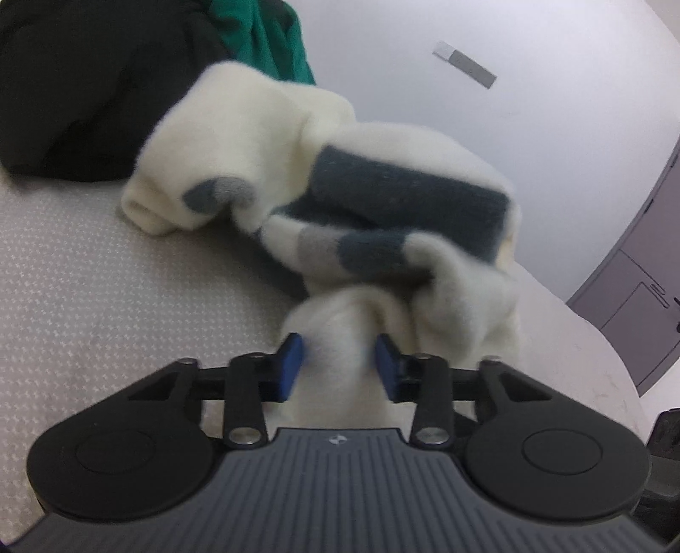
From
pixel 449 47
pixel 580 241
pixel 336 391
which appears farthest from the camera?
pixel 580 241

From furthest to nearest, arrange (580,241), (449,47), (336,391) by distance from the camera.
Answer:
(580,241)
(449,47)
(336,391)

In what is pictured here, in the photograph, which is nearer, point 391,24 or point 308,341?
point 308,341

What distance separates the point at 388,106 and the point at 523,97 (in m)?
0.72

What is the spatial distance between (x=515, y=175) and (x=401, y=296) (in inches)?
65.23

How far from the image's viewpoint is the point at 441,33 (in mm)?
1194

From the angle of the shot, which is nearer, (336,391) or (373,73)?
(336,391)

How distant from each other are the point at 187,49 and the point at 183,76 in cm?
2.4

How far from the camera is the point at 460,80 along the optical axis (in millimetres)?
1292

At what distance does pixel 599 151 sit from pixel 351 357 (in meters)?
1.95

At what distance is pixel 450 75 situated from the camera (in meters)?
1.29

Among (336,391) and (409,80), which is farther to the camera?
(409,80)

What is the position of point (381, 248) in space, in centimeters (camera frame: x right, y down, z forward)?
(1.7, -1.1, 13.7)

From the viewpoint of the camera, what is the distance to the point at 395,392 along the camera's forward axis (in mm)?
98

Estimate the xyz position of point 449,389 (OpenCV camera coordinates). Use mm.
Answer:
(30, 32, 81)

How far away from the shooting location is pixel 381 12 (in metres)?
1.20

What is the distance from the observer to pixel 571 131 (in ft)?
4.10

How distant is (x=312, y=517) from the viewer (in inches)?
1.59

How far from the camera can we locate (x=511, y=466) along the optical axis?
47 millimetres

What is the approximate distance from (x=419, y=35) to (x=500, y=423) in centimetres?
171.9

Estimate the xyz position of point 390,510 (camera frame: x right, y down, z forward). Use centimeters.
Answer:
(0.8, 3.9, 4.2)

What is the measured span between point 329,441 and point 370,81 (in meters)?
1.66

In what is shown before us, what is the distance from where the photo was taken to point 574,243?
1516 mm
